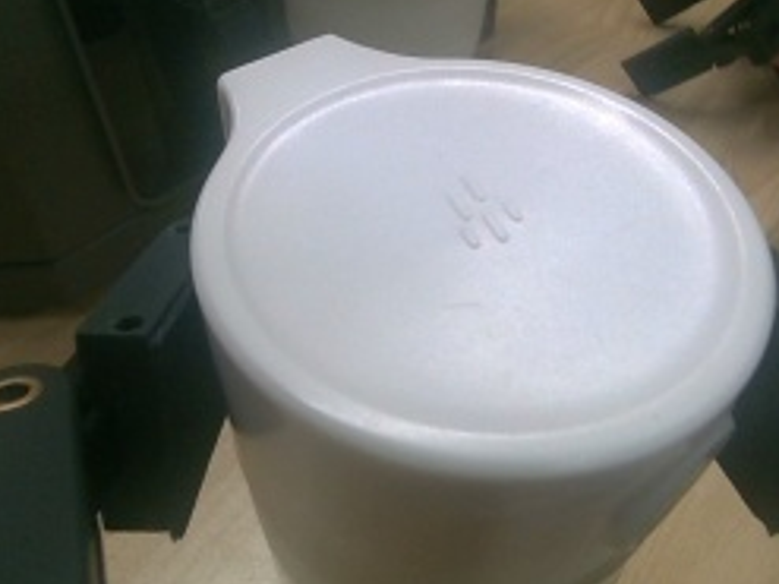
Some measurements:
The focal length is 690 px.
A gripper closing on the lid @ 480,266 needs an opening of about 6.1 cm.
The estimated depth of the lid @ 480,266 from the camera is 7.2 cm.
